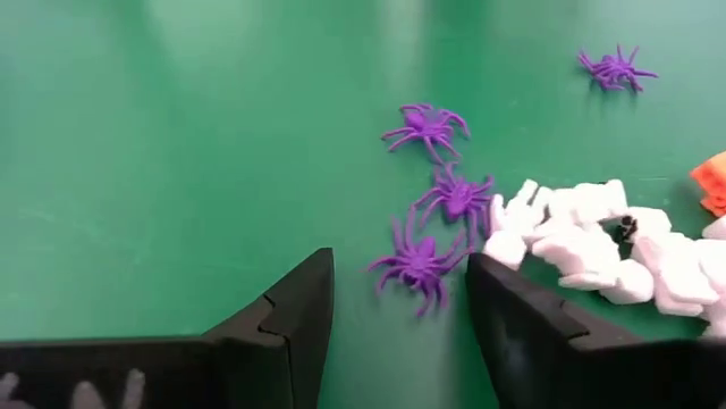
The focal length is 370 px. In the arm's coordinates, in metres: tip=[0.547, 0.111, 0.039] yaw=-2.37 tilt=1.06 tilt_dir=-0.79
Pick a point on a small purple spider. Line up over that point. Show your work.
Small purple spider: pixel (429, 120)
Spot straight below the gripper: (398, 277)
Gap right in the image ≈ 0.017 m
Gap up in the image ≈ 0.069 m
Image right, in the arm's axes = (cos(yaw), sin(yaw)) = (cos(-2.37), sin(-2.37)) = (-0.717, -0.697)
Image up, in the arm's axes = (-sin(yaw), cos(yaw)) = (0.697, -0.717)
Move = gap right · image right + gap up · image up = 0.017 · (-0.717, -0.697) + 0.069 · (0.697, -0.717) = (0.036, -0.061) m
New position = tip + move = (0.547, 0.111) + (0.036, -0.061) = (0.583, 0.050) m
Distance to move = √(0.036² + (-0.061)²) = 0.071 m
Lined up to begin with (within 0.02 m)? 0.071 ≥ 0.02, so no
